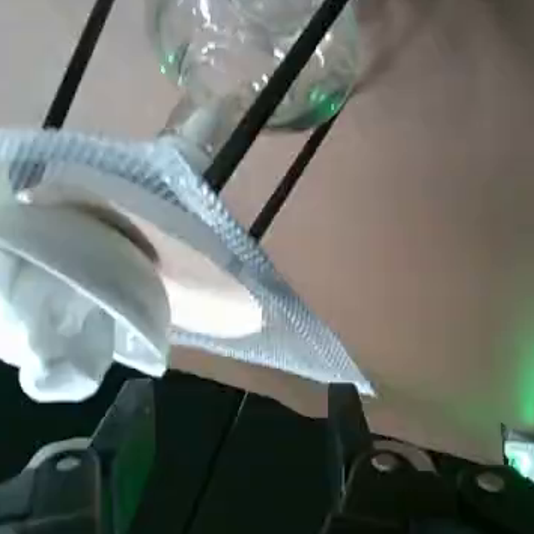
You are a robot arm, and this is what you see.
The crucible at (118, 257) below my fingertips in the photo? No.
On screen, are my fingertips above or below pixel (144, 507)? Above.
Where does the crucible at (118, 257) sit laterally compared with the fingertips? Left 3.1 cm.
